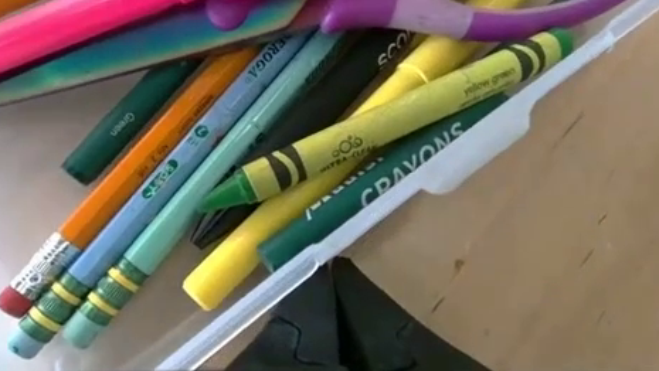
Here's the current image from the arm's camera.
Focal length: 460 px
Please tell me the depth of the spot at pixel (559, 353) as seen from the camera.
11.1 centimeters
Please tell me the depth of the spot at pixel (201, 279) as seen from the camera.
9.7 centimeters
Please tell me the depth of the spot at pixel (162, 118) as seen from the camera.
10.6 centimeters
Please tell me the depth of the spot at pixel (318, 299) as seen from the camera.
8.2 centimeters
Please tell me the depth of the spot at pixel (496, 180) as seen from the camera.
12.0 centimeters
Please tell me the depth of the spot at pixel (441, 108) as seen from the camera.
11.2 centimeters
